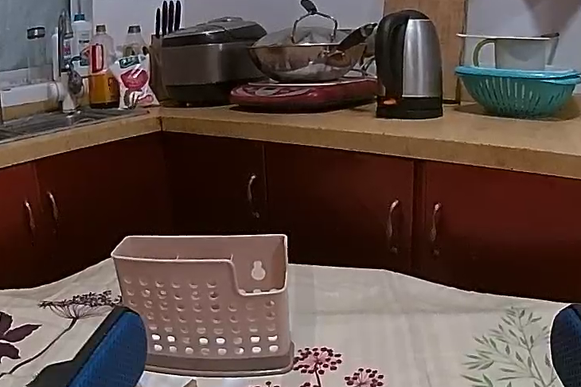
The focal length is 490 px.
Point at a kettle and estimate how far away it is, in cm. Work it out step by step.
Position in the image: (409, 53)
Edges: (376, 65), (442, 64)
Apparent size = √((442 − 376)² + (65 − 64)²) = 66 px
True size ≈ 14.3 cm
Distance = focal length × true size ÷ apparent size = 490 × 14.3 ÷ 66 = 106.2 cm
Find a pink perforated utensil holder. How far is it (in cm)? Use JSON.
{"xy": [210, 298], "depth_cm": 47.6}
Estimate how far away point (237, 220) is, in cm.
114.2
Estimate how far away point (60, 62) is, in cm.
139.4
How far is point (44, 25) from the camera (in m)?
1.50
